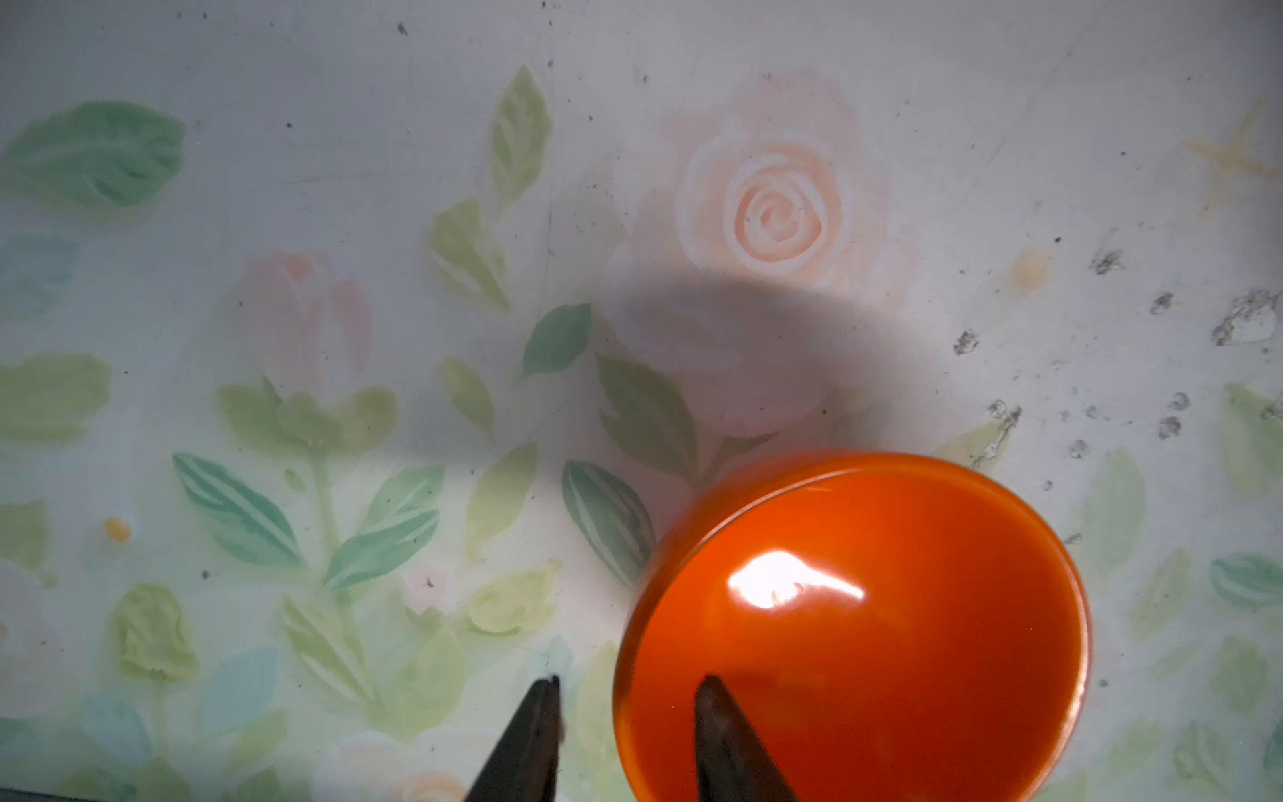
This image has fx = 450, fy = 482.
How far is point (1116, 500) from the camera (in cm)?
15.6
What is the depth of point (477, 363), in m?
0.138
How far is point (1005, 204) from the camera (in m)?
0.134
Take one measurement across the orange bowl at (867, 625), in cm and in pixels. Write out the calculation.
Real size ≈ 10.6 cm
Edges: (627, 627), (1090, 627)
Size in the image = 1090 - 627 = 463 px
